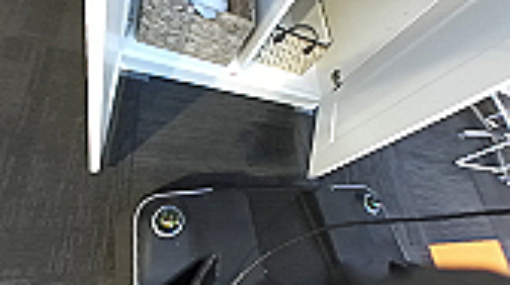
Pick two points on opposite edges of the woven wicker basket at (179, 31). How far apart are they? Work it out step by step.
Real span ≈ 33.4 cm
Edges: (138, 31), (250, 31)
Span in pixels = 250 - 138 = 112 px
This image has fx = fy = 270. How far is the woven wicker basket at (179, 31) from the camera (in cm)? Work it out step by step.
Distance from the camera = focal length · real span / span in pixels = 270 · 33.4 / 112 = 80.5 cm
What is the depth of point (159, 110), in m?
0.861
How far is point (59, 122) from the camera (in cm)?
70.6
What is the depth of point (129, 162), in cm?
75.4
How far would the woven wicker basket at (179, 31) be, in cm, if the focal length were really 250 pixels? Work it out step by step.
Distance from the camera = focal length · real span / span in pixels = 250 · 33.4 / 112 = 74.6 cm
